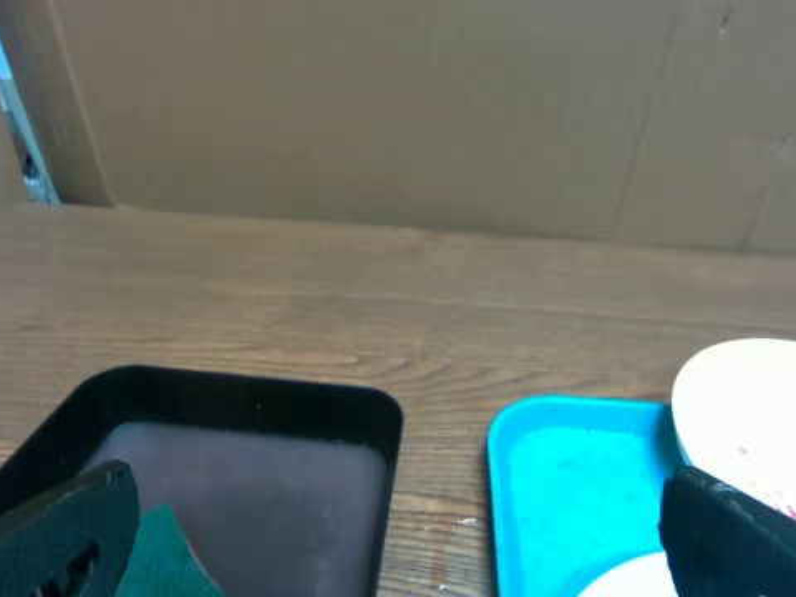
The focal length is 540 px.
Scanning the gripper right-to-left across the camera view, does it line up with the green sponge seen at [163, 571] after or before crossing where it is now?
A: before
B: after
B
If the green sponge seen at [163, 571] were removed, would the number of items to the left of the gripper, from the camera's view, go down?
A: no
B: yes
B
